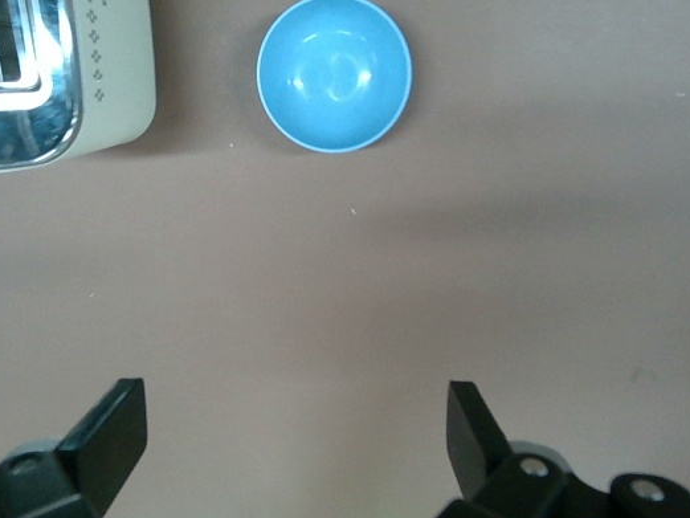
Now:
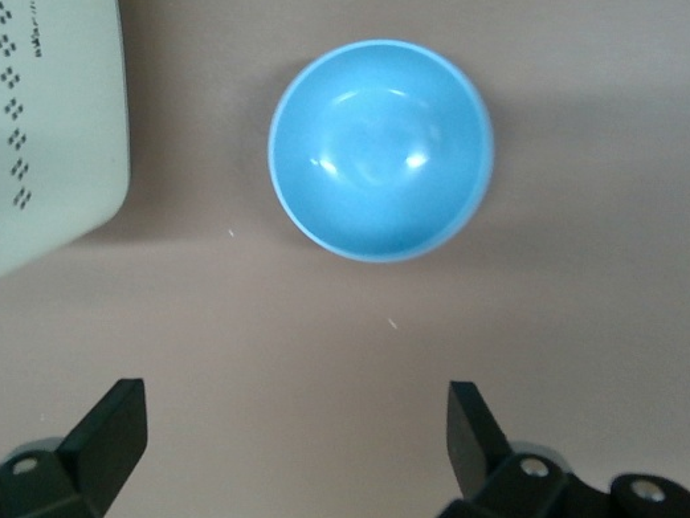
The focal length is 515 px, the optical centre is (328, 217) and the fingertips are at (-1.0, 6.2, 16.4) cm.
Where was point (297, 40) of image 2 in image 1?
out of view
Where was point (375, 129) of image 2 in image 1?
[332, 60]
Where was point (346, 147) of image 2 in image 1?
[312, 72]
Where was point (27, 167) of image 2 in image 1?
[101, 75]
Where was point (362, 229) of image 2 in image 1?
[325, 130]
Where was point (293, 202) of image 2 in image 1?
[275, 113]
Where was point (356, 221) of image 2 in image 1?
[321, 125]
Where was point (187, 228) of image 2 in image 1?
[198, 143]
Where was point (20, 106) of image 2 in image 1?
[97, 35]
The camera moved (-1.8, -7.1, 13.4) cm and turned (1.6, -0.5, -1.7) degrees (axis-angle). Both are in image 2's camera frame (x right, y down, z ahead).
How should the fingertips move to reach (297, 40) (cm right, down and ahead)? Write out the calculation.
Match in image 1: out of view, so can't triangulate
Estimated depth ≈ 33.8 cm
Right of the camera = (x - centre x) × depth / focal length = (297 - 328) × 33.8 / 515 = -2.0 cm
Down from the camera = (y - centre y) × depth / focal length = (40 - 217) × 33.8 / 515 = -11.6 cm
Offset = (right, down, depth) - fingertips = (-2.0, -11.6, 33.8) - (-1.0, 6.2, 16.4) = (-1.0, -17.8, 17.4) cm
Would the fingertips close on that exact spot? no
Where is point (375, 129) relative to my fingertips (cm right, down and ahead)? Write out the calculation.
Match in image 1: (332, 60)
Lens distortion: small
Corrected for the turn = (332, 60) rotated by (-1.6, 0.5, 1.7) degrees = (341, 76)
Disparity in y = 76 - 129 = -53 px
Pixels from centre = 76 - 217 = -141 px
Depth = (focal length × move down - pixels from centre × move ahead) / disparity = (515 × (-7.1) - (-141) × 13.4) / (-53) = (-3656.5 - (-1889.4)) / (-53) = -1767.1 / (-53) = 33.3 cm
Right of the camera = (x - centre x) × depth / focal length = (375 - 328) × 33.3 / 515 = 3.0 cm
Down from the camera = (y - centre y) × depth / focal length = (129 - 217) × 33.3 / 515 = -5.7 cm
Offset = (right, down, depth) - fingertips = (3.0, -5.7, 33.3) - (-1.0, 6.2, 16.4) = (4.0, -11.9, 16.9) cm
Would the fingertips close on that exact spot? no
